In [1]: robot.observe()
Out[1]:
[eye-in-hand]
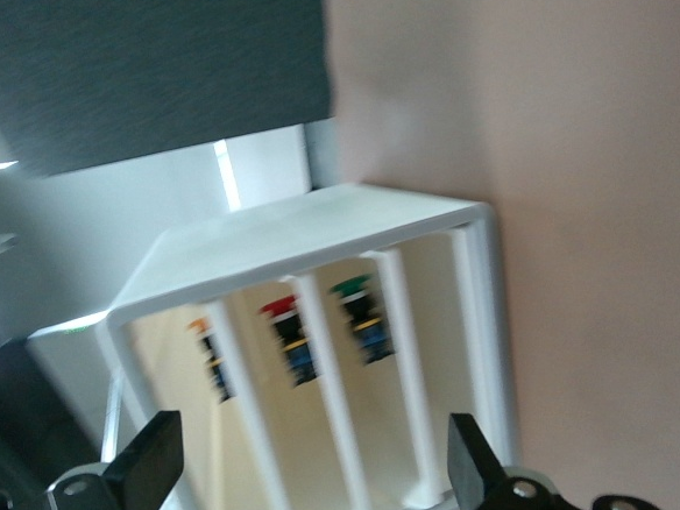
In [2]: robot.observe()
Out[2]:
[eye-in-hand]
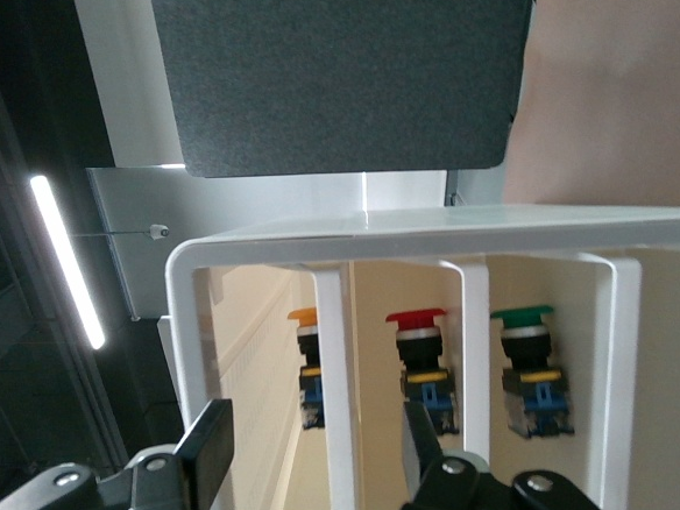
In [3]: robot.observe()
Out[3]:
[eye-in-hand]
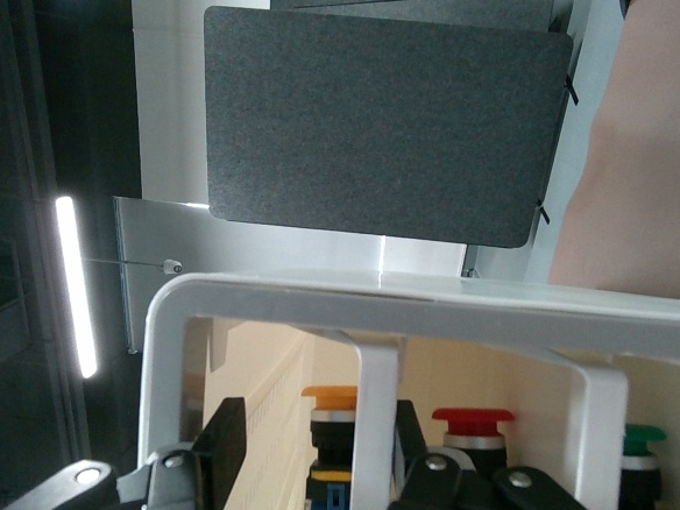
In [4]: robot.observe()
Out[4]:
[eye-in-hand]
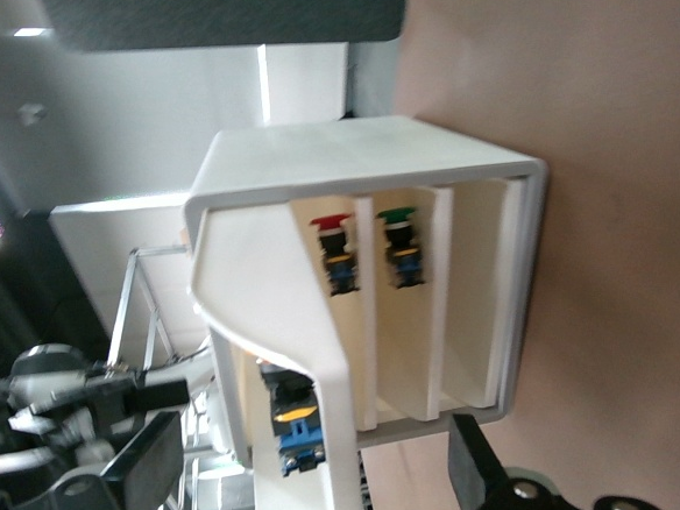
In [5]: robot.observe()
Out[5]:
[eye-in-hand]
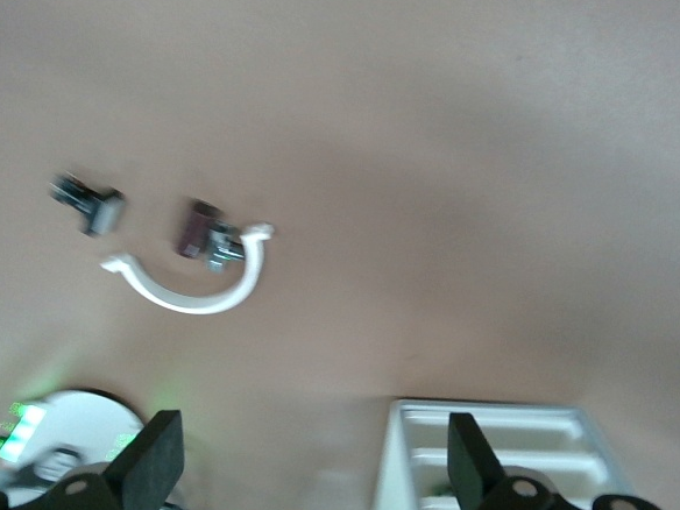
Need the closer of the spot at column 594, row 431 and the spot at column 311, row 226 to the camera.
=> spot at column 311, row 226
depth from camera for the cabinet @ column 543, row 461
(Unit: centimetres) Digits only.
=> 59.2
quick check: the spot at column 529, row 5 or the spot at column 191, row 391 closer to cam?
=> spot at column 529, row 5
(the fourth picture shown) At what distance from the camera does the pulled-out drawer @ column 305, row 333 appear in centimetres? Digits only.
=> 20.3
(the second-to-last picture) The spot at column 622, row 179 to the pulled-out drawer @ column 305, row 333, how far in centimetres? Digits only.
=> 24.3
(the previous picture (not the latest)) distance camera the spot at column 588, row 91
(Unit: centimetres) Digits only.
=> 32.4
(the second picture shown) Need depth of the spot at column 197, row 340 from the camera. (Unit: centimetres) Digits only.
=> 20.8
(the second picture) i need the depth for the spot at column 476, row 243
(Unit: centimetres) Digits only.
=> 19.5
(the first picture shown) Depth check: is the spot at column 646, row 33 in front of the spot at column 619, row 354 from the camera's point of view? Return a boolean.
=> True
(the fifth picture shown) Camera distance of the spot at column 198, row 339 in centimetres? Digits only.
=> 60.3
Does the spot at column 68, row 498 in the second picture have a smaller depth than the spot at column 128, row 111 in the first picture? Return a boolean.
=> True
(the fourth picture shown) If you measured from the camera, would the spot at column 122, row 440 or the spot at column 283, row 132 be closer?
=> spot at column 122, row 440
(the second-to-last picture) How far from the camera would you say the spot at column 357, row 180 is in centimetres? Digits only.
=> 34.4
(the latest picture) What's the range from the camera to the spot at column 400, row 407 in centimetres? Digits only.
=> 63.6
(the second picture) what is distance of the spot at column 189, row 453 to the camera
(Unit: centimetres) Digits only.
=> 12.2
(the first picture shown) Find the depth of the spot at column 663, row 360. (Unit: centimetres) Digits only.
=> 23.5
